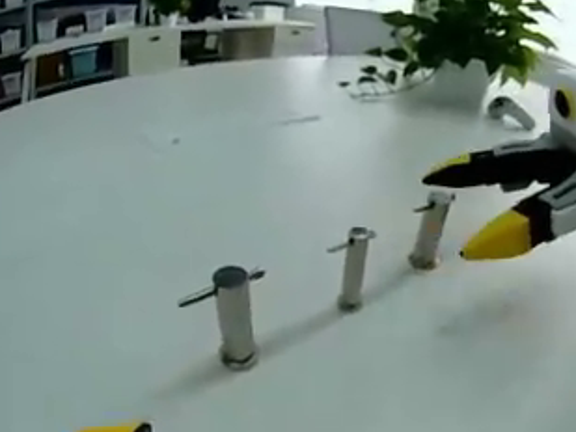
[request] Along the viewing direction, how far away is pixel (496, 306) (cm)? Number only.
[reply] 28.4
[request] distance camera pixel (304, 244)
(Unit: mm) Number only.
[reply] 350
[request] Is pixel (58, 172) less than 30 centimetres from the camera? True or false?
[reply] false
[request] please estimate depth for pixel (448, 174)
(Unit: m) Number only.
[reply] 0.310
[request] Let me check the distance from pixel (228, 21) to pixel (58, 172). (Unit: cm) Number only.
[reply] 324.9
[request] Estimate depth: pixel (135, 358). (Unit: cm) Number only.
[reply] 23.7
